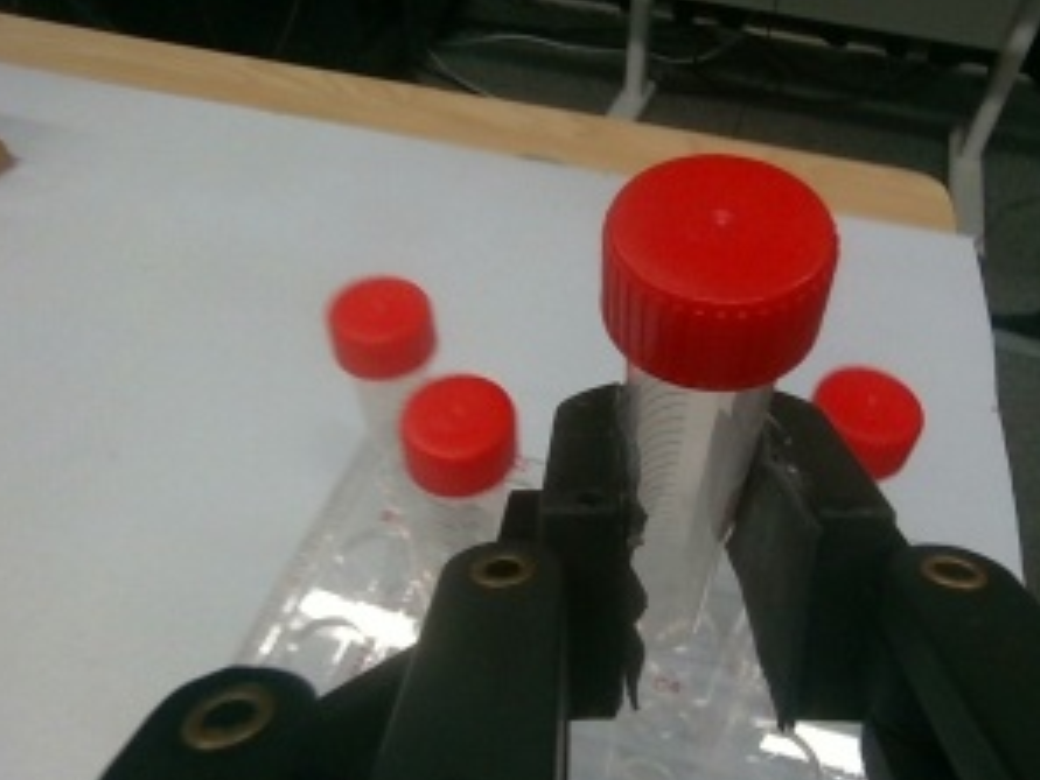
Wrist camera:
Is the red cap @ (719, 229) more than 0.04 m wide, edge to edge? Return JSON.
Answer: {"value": false}
